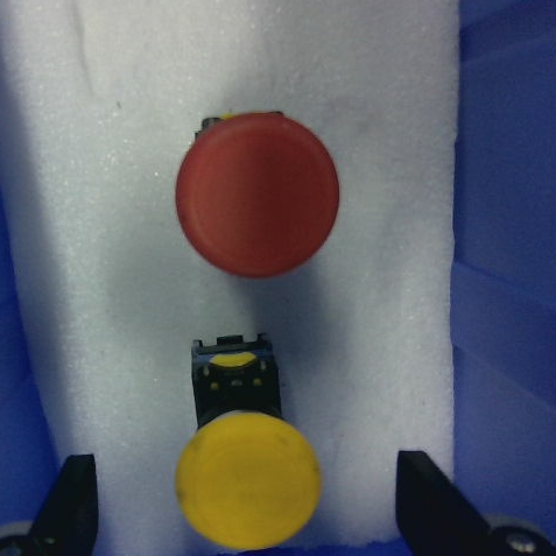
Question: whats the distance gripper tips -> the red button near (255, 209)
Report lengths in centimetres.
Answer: The fingertips are 8.2cm from the red button near (255, 209).

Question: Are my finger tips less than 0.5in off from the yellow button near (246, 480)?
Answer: No.

